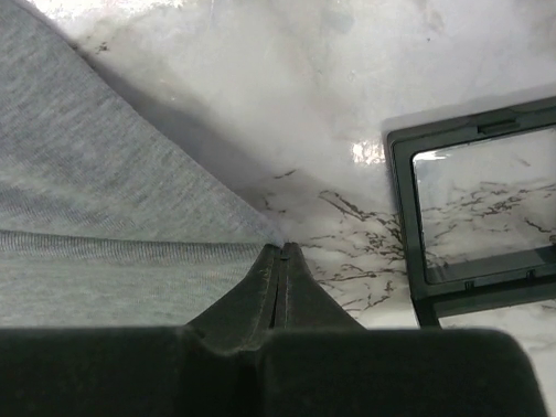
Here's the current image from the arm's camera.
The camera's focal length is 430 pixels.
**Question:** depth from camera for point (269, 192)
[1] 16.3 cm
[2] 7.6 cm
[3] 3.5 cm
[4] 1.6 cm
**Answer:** 1

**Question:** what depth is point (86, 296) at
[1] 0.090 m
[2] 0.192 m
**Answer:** 2

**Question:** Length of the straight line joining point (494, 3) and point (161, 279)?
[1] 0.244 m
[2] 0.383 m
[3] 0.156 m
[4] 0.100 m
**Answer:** 3

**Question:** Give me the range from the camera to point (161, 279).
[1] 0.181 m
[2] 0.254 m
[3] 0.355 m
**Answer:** 1

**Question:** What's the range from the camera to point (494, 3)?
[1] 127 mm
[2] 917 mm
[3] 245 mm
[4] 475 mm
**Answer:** 1

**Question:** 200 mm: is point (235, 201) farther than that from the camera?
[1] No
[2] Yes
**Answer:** 1

